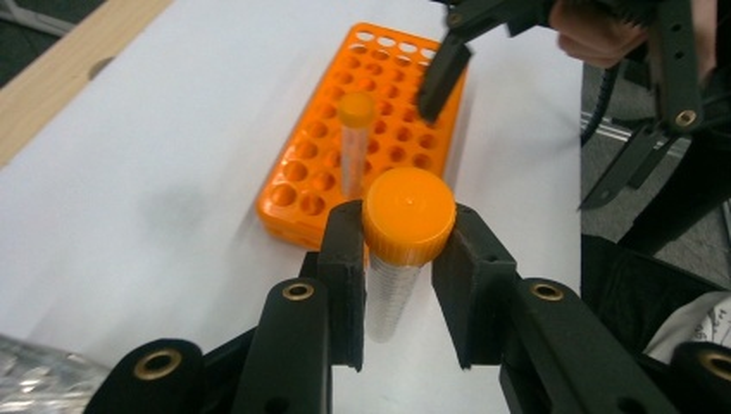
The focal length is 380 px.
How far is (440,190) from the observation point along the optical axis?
89 mm

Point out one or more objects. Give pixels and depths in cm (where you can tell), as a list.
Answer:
- orange rack (380, 104)
- capped tube (397, 250): 8.4 cm

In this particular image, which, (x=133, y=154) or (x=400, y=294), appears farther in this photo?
(x=133, y=154)

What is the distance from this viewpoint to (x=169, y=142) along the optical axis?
0.349 m

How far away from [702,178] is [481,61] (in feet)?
0.975

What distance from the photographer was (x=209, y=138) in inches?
13.99

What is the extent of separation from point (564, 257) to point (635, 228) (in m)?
0.332

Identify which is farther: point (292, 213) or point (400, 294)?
point (292, 213)

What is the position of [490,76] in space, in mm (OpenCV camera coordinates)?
(142, -149, 426)

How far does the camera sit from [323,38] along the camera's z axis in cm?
43.9

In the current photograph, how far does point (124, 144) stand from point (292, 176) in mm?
179

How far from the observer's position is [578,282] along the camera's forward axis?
313 mm

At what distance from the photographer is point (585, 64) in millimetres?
1505

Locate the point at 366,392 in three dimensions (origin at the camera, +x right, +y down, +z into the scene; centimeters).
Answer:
(0.0, 12.8, 25.9)

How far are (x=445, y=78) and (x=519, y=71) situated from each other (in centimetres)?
30.0

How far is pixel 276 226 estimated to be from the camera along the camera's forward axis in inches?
10.75

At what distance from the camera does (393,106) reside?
0.329 m

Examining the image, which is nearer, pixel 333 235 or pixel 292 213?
pixel 333 235
